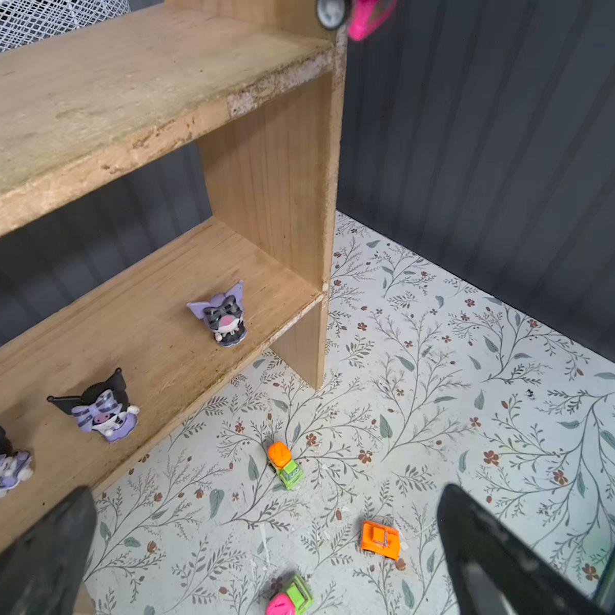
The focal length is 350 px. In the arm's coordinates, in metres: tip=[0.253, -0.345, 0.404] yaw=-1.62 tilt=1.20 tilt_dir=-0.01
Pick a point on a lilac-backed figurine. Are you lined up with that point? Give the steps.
Lilac-backed figurine: pixel (222, 312)
Going straight down, the gripper lands at: (298, 606)
Gap right in the picture ≈ -0.047 m
Gap up in the picture ≈ 0.175 m
Picture right, in the arm's axes = (cos(yaw), sin(yaw)) = (cos(-1.62), sin(-1.62)) = (-0.049, -0.999)
Picture up, in the arm's axes = (-sin(yaw), cos(yaw)) = (0.999, -0.049)
Move = gap right × picture right + gap up × picture up = -0.047 × (-0.049, -0.999) + 0.175 × (0.999, -0.049) = (0.177, 0.038) m
Target = tip + move = (0.253, -0.345) + (0.177, 0.038) = (0.430, -0.307) m
Length of the move = √(0.177² + 0.038²) = 0.181 m
Lined up (within 0.02 m)? 0.181 ≥ 0.02, so no
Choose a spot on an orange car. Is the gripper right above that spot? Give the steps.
Orange car: pixel (379, 536)
Going straight down, the gripper lands at: (298, 606)
Gap right in the picture ≈ 0.096 m
Gap up in the picture ≈ 0.054 m
Picture right, in the arm's axes = (cos(yaw), sin(yaw)) = (cos(-1.62), sin(-1.62)) = (-0.049, -0.999)
Picture up, in the arm's axes = (-sin(yaw), cos(yaw)) = (0.999, -0.049)
Move = gap right × picture right + gap up × picture up = 0.096 × (-0.049, -0.999) + 0.054 × (0.999, -0.049) = (0.049, -0.099) m
Target = tip + move = (0.253, -0.345) + (0.049, -0.099) = (0.302, -0.444) m
Length of the move = √(0.049² + (-0.099)²) = 0.110 m
Lined up (within 0.02 m)? 0.110 ≥ 0.02, so no
